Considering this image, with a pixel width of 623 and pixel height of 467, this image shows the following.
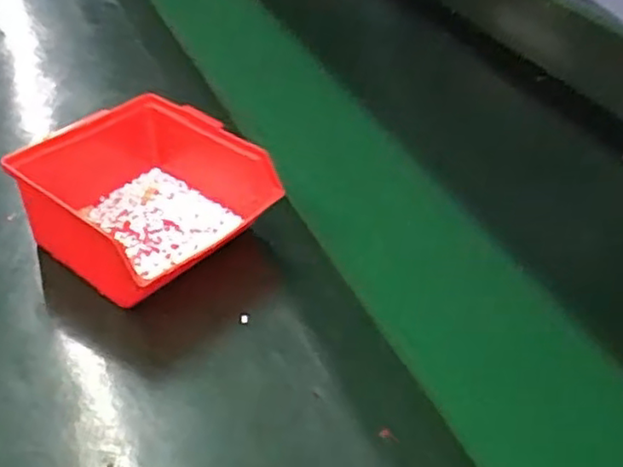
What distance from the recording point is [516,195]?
66.7cm

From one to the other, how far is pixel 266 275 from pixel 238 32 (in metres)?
0.45

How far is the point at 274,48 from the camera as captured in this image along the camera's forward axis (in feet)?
2.53

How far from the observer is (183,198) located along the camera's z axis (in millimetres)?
483

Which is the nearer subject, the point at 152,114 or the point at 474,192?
the point at 152,114

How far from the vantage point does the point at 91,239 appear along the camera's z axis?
382mm

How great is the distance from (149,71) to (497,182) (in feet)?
1.19

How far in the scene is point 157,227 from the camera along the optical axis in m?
0.46

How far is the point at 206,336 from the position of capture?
0.40m

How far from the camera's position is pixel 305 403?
362 millimetres

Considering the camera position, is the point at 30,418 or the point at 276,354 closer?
the point at 30,418

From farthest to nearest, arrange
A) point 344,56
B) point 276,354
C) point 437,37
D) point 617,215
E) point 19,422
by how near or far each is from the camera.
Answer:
point 344,56, point 437,37, point 617,215, point 276,354, point 19,422

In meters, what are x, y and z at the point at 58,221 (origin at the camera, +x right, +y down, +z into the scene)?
(-0.151, -0.007, 0.401)

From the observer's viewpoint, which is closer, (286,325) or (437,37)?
(286,325)

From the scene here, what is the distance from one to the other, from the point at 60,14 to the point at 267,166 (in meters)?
0.51

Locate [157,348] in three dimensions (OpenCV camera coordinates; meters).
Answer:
(-0.089, 0.067, 0.391)

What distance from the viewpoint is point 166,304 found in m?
0.42

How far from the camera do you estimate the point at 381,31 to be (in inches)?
42.53

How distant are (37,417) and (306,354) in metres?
0.15

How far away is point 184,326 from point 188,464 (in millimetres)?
92

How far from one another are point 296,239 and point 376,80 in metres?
0.70

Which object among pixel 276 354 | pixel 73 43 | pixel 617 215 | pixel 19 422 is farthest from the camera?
pixel 73 43

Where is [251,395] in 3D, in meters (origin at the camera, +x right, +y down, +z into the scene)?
(-0.032, 0.087, 0.366)
